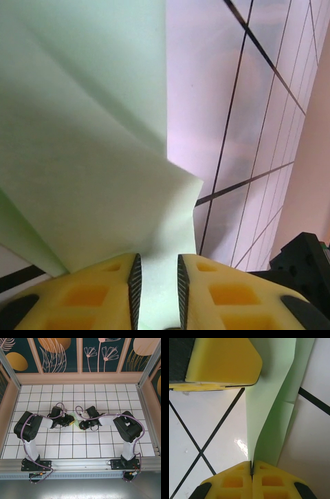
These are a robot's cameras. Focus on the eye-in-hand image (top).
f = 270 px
I need to move sideways to line up with the paper @ (74,137), and the move is 22 millimeters left.
In the gripper's frame, the paper @ (74,137) sits relative to its pointing line, up or down, at 48 millimeters up.
